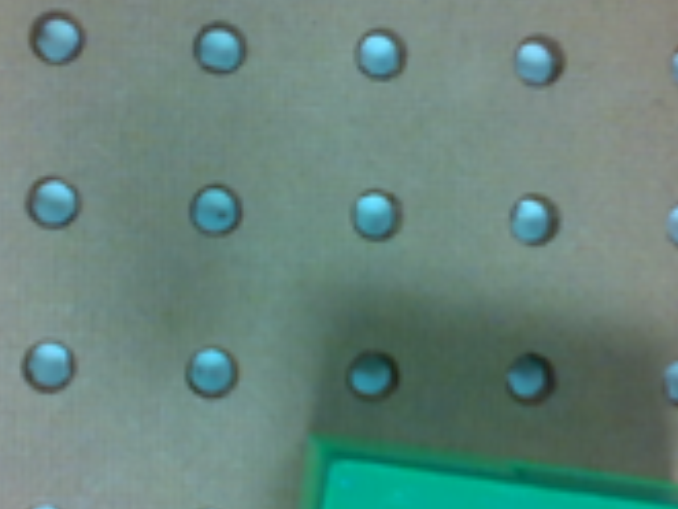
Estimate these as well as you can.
[request] The surface at column 121, row 244: more than 10 inches from the lens or not? Return a boolean.
[reply] False
[request] Estimate the distance that separates the surface at column 310, row 92 and the surface at column 92, row 346. (Unit: inches)
[reply] 2.1
[request] How far apart, point to point, are the surface at column 121, row 244 and the surface at column 285, row 121, in inches?
[reply] 1.3
[request] i need the depth for the surface at column 544, row 338
(Unit: inches)
[reply] 8.0
[request] Depth reading at the surface at column 2, row 6, in inches?
[reply] 7.6
[request] How far away from the viewer does the surface at column 285, row 121 sit, in inches?
[reply] 7.8
